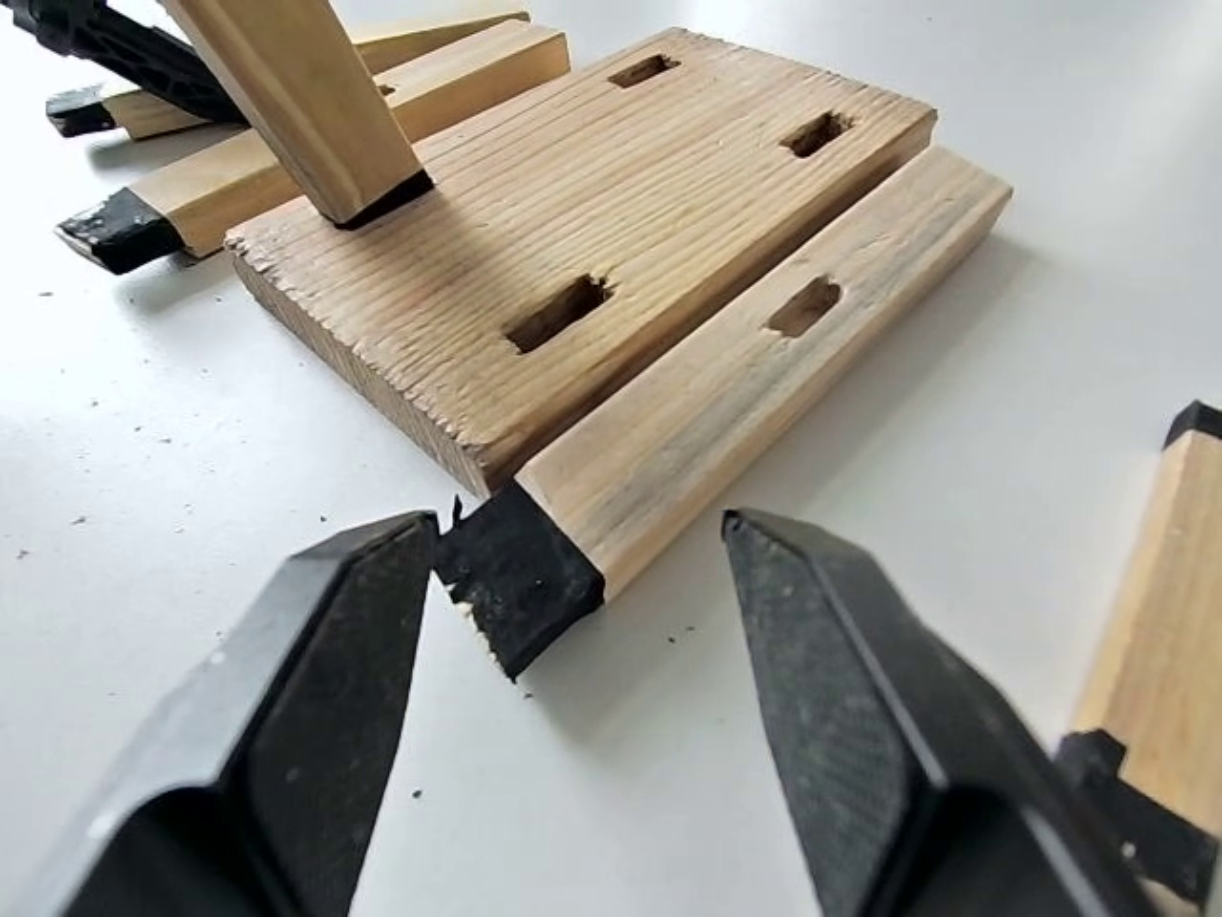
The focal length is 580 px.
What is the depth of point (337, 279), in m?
0.171
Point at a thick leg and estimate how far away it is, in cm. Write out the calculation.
Position in the image: (281, 56)
Edge pixels: (255, 125), (355, 52)
Size in pixels = √((355 − 255)² + (125 − 52)²) = 124 px
Actual size ≈ 3.5 cm
Depth = focal length × actual size ÷ size in pixels = 580 × 3.5 ÷ 124 = 16.4 cm
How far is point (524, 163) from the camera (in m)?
0.203
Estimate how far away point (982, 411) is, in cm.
16.6
